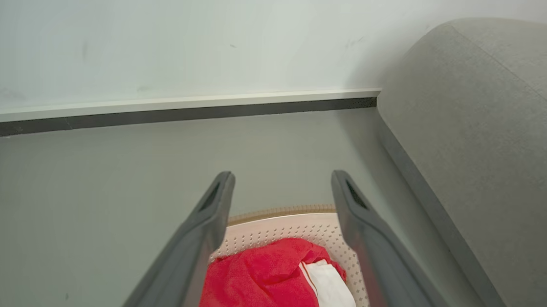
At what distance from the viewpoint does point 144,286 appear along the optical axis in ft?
0.19

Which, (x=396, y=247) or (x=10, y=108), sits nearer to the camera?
(x=396, y=247)

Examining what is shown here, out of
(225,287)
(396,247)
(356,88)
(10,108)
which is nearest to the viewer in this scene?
(396,247)

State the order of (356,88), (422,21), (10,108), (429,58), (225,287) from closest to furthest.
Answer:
(225,287)
(429,58)
(10,108)
(422,21)
(356,88)

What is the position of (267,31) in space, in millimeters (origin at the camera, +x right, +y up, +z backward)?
(-14, 259, -512)

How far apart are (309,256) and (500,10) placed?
0.80m

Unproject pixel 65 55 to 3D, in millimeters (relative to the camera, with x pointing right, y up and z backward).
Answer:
(-394, 187, -447)

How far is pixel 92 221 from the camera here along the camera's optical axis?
0.45 m

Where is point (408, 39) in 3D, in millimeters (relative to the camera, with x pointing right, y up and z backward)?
(351, 296, -612)

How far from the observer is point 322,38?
55.3 cm

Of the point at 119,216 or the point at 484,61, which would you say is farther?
the point at 119,216

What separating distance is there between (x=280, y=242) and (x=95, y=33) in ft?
1.64

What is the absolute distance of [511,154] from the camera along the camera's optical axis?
32.6 centimetres

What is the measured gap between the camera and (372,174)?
0.60m

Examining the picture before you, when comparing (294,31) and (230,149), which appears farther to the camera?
(230,149)

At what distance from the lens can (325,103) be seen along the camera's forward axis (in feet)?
2.34

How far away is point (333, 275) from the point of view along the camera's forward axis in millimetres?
391

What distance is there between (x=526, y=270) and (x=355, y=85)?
54.1cm

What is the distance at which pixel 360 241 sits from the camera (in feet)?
0.25

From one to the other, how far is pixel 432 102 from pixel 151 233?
58.3 centimetres

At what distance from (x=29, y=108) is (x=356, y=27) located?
0.74 metres

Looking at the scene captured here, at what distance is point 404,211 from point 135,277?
22.23 inches

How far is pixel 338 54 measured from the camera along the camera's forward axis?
597mm
